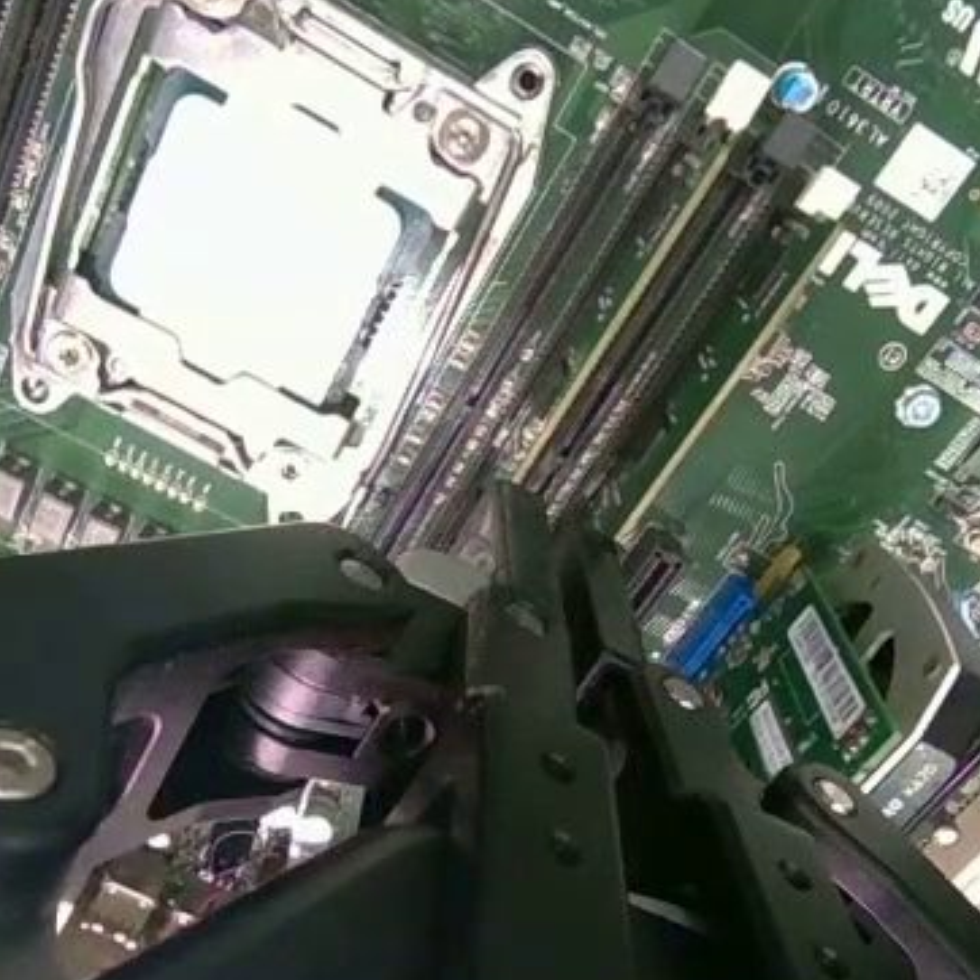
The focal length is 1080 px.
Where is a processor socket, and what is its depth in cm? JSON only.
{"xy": [280, 201], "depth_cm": 18.5}
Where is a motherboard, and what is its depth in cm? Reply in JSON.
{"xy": [897, 296], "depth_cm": 19.3}
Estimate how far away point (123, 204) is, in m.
0.188
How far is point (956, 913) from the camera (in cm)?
11.3
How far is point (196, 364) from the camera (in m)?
0.201
